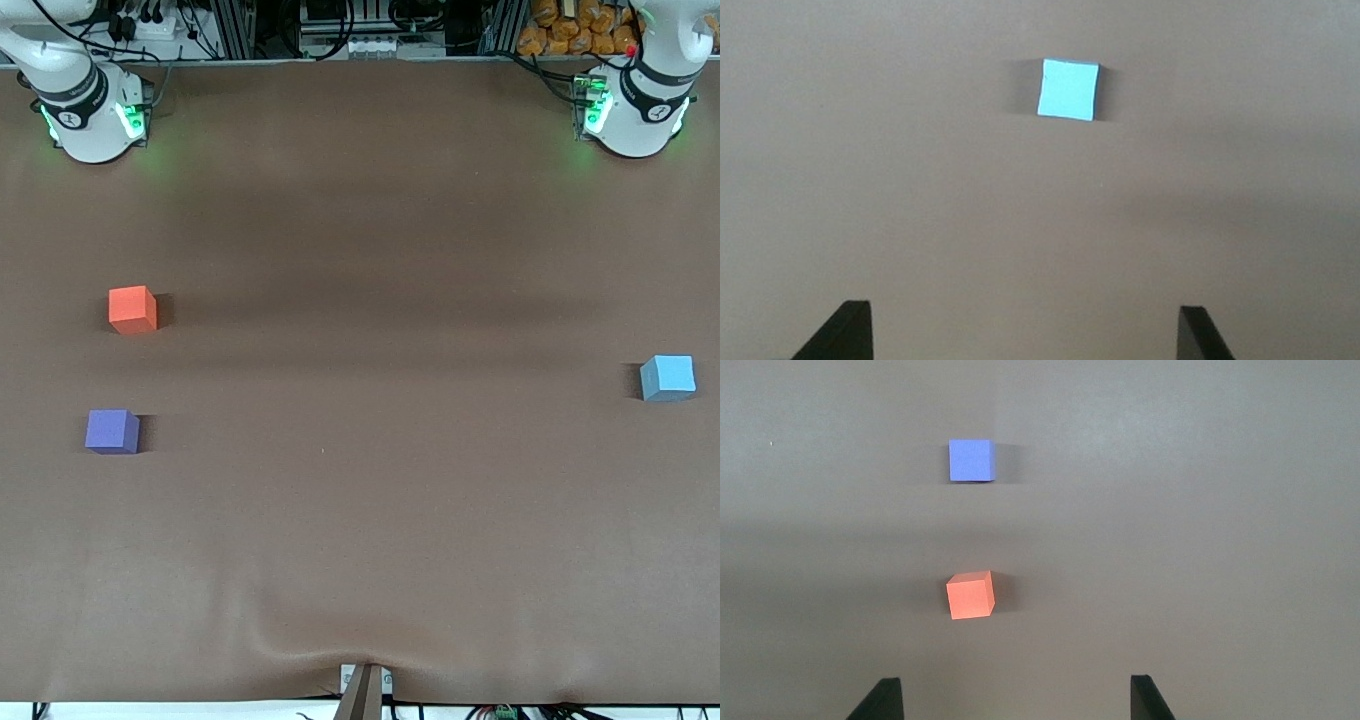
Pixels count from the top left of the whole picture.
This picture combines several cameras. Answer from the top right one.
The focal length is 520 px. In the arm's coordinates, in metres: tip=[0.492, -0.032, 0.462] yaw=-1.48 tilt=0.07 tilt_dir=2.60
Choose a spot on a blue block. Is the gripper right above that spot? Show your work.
Blue block: at (1068, 89)
Going straight down, the gripper lands at: (1067, 133)
Offset right in the image ≈ 0.004 m
Offset up in the image ≈ 0.056 m
Image right, in the arm's axes = (cos(yaw), sin(yaw)) = (cos(-1.48), sin(-1.48)) = (0.091, -0.996)
Image up, in the arm's axes = (-sin(yaw), cos(yaw)) = (0.996, 0.091)
Move = offset right · image right + offset up · image up = 0.004 · (0.091, -0.996) + 0.056 · (0.996, 0.091) = (0.056, 0.001) m
Goal = tip + move = (0.492, -0.032) + (0.056, 0.001) = (0.548, -0.031) m
Length of the move = √(0.056² + 0.001²) = 0.056 m
Lined up (within 0.02 m)? 0.056 ≥ 0.02, so no
